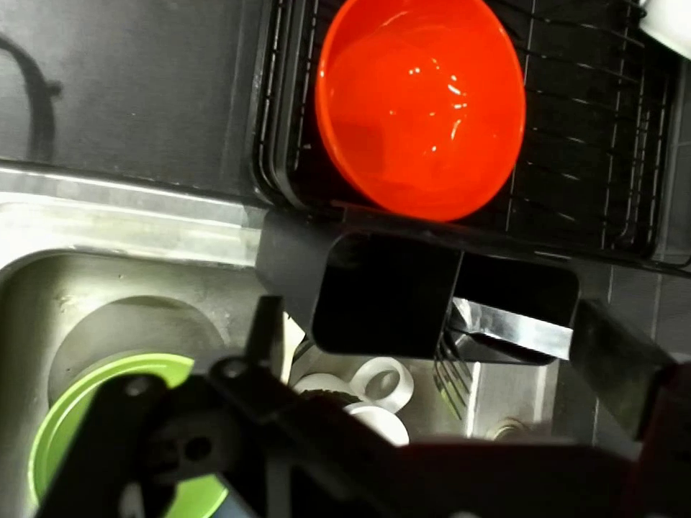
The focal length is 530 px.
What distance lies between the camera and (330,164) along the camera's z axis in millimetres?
331

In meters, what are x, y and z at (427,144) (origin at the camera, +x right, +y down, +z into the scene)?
(0.053, -0.075, 0.346)

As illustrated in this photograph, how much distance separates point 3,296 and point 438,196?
0.994ft

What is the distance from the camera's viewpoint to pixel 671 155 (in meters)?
0.479

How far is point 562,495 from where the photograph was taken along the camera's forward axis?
0.083m

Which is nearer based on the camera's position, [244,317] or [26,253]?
[26,253]

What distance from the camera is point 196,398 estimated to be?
110 mm

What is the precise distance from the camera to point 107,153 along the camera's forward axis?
1.015 feet

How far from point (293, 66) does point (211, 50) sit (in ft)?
0.240

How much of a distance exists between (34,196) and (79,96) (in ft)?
0.209

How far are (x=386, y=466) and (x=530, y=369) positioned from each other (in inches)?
16.64

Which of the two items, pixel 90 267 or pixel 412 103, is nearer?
pixel 412 103

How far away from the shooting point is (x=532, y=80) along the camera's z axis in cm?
40.4

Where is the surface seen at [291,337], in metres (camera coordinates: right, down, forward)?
(-0.053, 0.076, 0.508)

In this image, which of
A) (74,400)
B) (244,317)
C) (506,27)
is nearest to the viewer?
(74,400)

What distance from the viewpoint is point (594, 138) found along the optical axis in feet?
1.438

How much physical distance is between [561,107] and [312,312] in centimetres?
30.3

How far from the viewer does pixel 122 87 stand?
0.312 m

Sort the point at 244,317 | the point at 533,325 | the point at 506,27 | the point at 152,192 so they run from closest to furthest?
the point at 533,325
the point at 152,192
the point at 506,27
the point at 244,317

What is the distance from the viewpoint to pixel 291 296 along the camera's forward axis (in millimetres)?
249

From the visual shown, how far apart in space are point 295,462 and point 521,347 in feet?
0.759

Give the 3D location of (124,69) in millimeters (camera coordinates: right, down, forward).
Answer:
(-132, -113, 312)

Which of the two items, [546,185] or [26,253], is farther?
[546,185]
